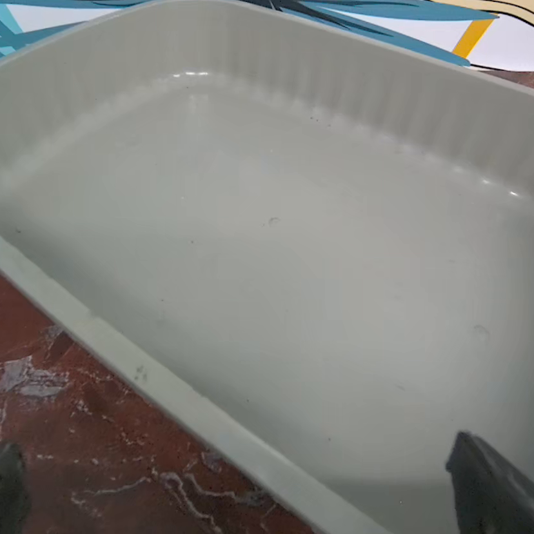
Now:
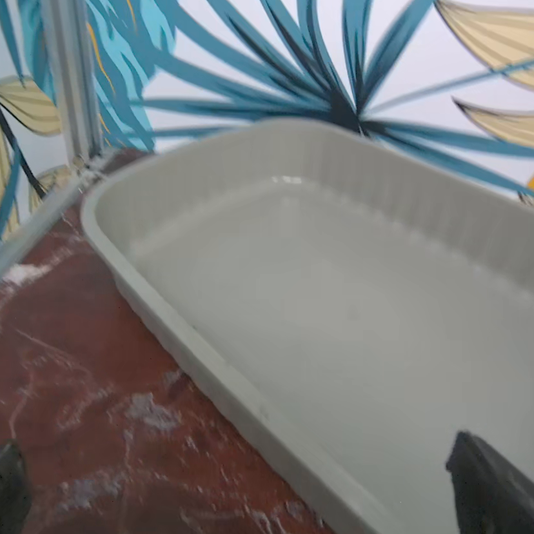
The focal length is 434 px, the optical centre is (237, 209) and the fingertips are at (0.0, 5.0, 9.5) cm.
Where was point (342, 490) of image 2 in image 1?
[245, 456]
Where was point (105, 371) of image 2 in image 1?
out of view
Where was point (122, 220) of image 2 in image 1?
out of view
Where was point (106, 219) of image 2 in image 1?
out of view
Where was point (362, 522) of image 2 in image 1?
[273, 492]
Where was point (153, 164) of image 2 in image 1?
out of view
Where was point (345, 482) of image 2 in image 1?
[249, 443]
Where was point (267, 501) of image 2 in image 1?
[179, 457]
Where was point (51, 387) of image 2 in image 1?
out of view
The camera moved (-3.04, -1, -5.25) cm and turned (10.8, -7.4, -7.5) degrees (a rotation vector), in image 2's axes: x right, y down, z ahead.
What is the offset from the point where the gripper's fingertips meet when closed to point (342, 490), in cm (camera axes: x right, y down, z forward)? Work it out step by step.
Match in image 1: (245, 456)
Lens distortion: small
Without the rotation = (245, 456) rotated by (-10.8, 7.4, 7.5) degrees = (263, 584)
Shift in y = 584 - 490 = 94 px
Pixels from centre = 584 - 209 = 375 px
Depth = (focal length * move down - pixels from centre * move ahead) / shift = (434 * (-1) - 375 * (-5.25)) / 94 = (-434 - (-1968.75)) / 94 = 1534.75 / 94 = 16.3 cm
Right of the camera ≈ 3.9 cm
Down from the camera ≈ 9.8 cm
Offset = (right, down, depth) - fingertips = (3.9, 9.8, 16.3) - (0.0, 5.0, 9.5) = (3.9, 4.8, 6.8) cm
Between the fingers? no
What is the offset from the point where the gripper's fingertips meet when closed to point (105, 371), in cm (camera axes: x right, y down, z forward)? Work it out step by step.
Match in image 1: out of view, so can't triangulate
Estimated depth ≈ 26.0 cm
Right of the camera ≈ -7.9 cm
Down from the camera ≈ 9.1 cm
Offset = (right, down, depth) - fingertips = (-7.9, 9.1, 26.0) - (0.0, 5.0, 9.5) = (-7.9, 4.1, 16.5) cm
Between the fingers? no
